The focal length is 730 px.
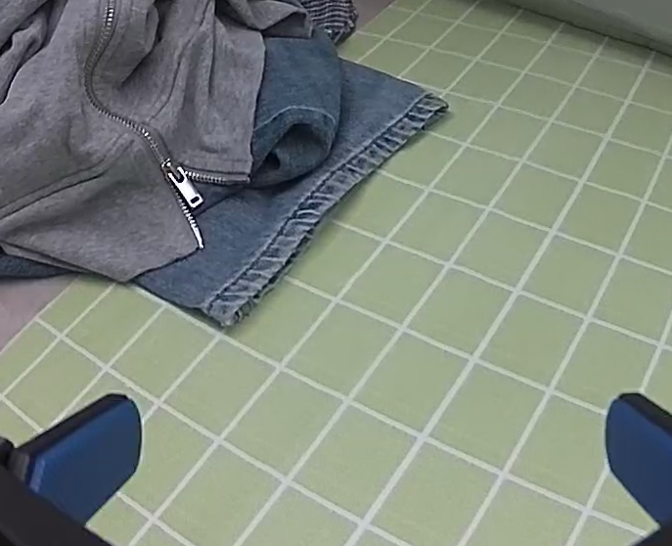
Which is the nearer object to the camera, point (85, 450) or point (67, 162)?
point (85, 450)

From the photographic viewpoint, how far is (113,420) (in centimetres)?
11.6

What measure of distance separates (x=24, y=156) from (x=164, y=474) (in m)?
0.185

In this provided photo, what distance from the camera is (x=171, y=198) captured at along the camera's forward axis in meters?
0.408

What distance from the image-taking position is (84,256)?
1.274 feet

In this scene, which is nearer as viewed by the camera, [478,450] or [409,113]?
[478,450]

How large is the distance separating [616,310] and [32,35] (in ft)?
1.149

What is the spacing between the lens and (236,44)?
43.3cm

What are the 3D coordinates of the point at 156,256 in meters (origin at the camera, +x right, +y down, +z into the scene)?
(-0.098, -0.008, 0.393)

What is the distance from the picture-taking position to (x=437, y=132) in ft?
1.482

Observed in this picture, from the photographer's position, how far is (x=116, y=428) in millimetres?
117

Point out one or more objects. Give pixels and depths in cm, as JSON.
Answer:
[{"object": "green grid mat", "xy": [609, 285], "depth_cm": 35.3}, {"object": "denim", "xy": [306, 177], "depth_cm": 41.2}, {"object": "hoodie", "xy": [71, 109], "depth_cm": 36.5}]

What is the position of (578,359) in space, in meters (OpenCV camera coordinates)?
(0.112, 0.041, 0.325)

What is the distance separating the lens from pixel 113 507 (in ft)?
0.993

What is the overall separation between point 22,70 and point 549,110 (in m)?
0.328

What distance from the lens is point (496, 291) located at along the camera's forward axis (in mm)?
359

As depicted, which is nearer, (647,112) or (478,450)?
(478,450)

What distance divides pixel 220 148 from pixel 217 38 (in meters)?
0.076
